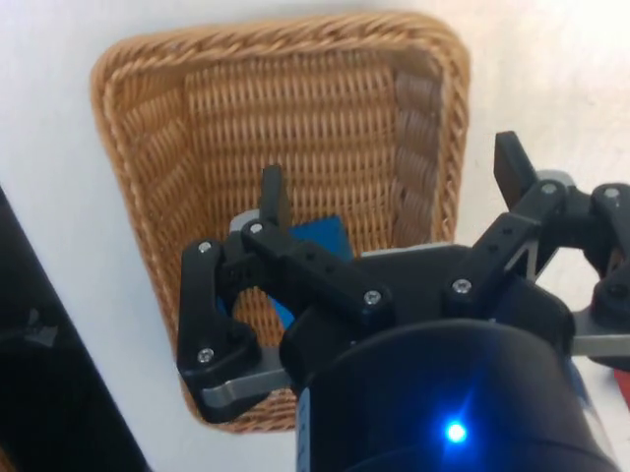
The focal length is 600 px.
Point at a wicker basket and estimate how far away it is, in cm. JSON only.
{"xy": [350, 100], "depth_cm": 35.2}
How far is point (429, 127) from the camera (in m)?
0.324
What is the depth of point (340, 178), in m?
0.380
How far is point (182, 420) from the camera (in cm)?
56.2
